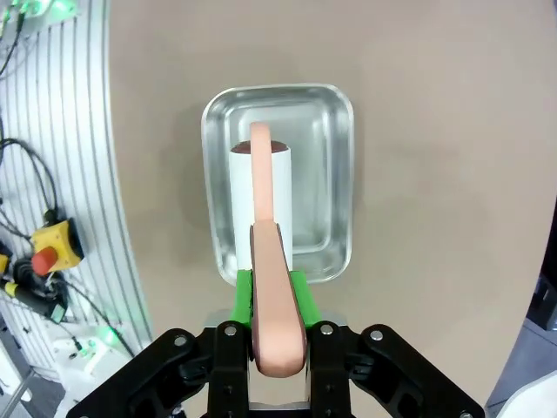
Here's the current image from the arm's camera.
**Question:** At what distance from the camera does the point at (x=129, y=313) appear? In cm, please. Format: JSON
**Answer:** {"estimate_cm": 54.6}

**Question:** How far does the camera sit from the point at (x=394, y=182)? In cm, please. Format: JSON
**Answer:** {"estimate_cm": 33.3}

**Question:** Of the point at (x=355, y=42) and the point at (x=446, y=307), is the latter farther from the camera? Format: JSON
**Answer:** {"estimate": true}

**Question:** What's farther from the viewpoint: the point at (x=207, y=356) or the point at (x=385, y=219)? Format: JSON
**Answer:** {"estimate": "point at (x=385, y=219)"}

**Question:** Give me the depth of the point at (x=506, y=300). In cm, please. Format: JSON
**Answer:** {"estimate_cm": 39.1}

